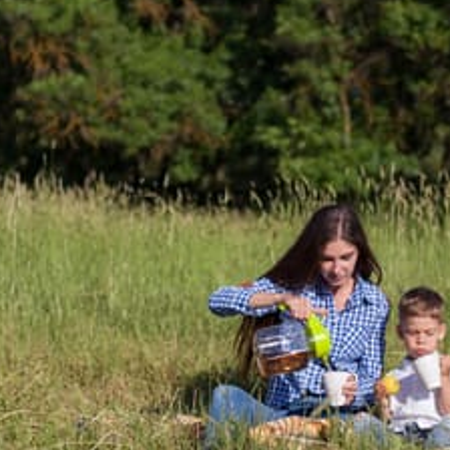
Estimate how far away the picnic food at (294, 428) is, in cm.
446.5
